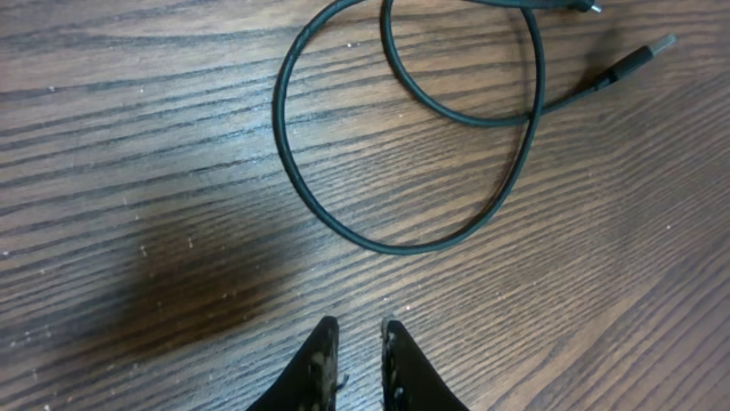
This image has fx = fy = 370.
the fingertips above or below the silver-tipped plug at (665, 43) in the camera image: Below.
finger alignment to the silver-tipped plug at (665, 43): 5.9in right, 2.5in up.
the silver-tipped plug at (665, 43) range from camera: 7.2in.
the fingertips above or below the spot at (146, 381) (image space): Above.
